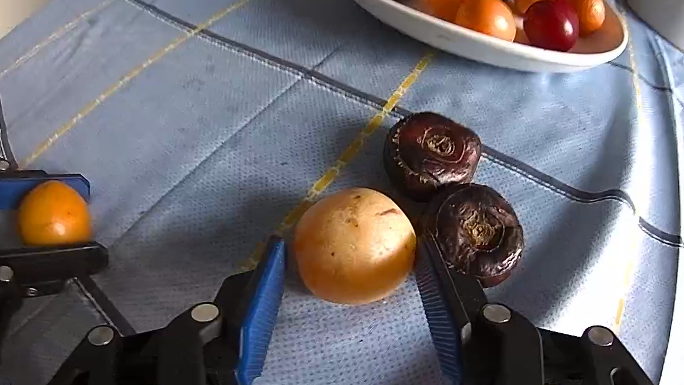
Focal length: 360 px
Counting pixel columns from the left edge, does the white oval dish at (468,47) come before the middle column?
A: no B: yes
A
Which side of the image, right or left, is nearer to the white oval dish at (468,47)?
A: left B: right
B
